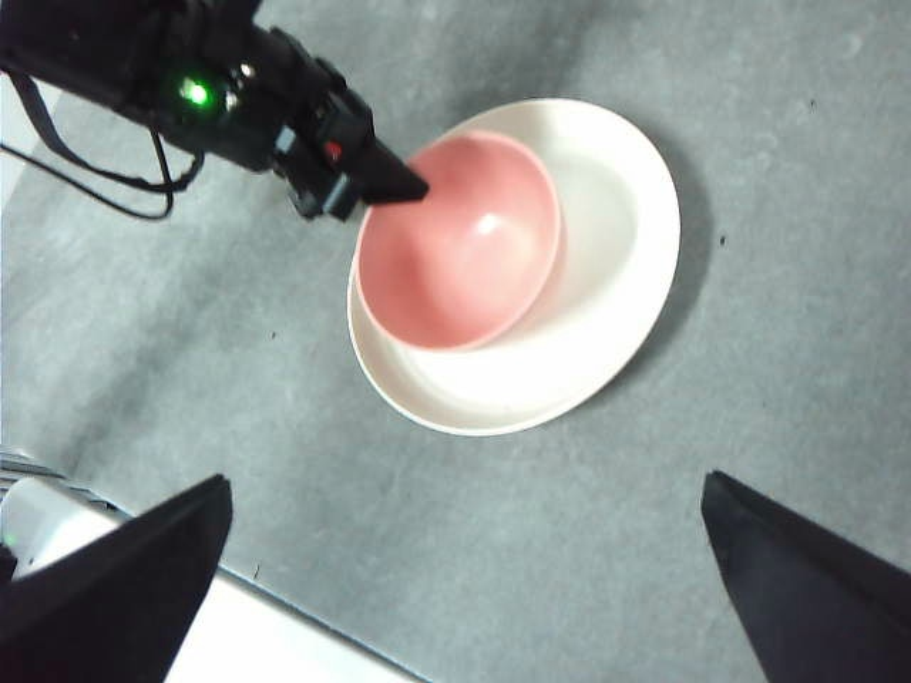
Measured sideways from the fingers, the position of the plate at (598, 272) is 7 cm right.
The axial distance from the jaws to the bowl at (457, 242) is 28 cm.
